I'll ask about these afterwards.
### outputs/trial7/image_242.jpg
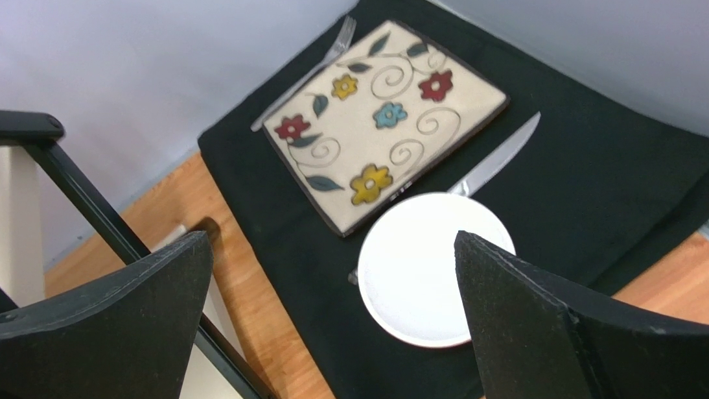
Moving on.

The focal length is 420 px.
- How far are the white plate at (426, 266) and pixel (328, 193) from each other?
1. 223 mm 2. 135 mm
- 2
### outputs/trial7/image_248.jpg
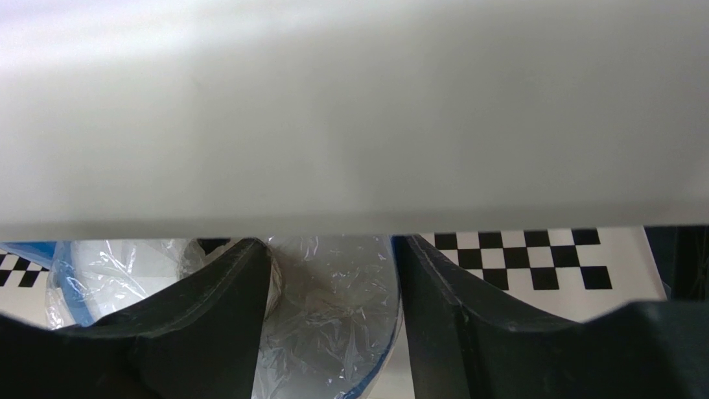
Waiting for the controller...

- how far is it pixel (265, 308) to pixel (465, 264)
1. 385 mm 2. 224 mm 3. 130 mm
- 3
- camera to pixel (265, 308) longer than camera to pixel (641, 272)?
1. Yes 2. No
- 2
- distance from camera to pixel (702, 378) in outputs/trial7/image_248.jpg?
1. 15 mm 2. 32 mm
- 2
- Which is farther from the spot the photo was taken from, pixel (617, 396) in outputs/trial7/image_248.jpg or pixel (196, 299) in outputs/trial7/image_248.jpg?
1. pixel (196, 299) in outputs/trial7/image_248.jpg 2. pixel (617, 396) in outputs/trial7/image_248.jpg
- 1
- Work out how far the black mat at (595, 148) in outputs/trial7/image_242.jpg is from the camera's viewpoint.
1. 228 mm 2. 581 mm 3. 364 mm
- 3
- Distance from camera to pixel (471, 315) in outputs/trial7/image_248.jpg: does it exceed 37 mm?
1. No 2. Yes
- 2
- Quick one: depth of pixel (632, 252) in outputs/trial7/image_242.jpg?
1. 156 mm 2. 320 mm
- 2
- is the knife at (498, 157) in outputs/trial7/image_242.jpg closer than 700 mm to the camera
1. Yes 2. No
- 1
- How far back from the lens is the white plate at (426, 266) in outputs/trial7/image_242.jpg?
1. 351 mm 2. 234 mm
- 1
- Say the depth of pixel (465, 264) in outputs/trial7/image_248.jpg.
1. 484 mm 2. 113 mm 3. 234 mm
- 3
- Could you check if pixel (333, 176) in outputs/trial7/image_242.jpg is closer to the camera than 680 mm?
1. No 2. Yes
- 2
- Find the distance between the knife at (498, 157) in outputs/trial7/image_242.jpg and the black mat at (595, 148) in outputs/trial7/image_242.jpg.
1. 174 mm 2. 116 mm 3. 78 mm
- 3
